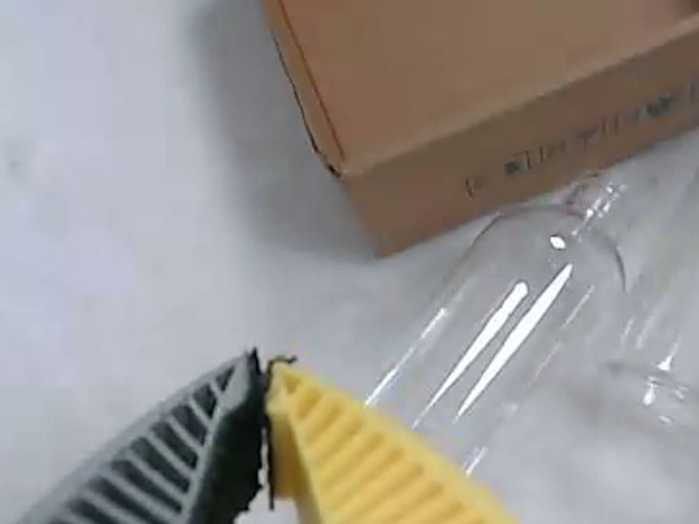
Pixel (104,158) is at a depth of 325 mm.
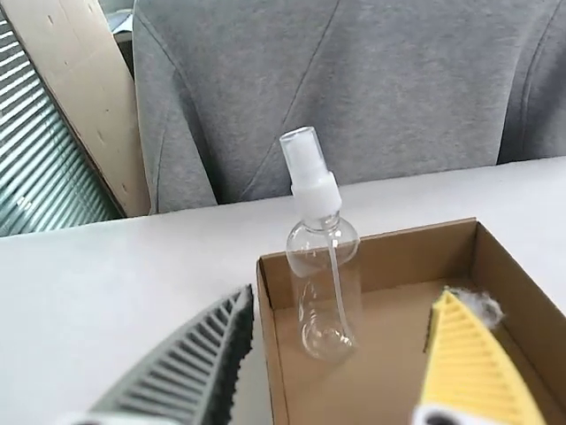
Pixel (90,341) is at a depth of 365 mm.
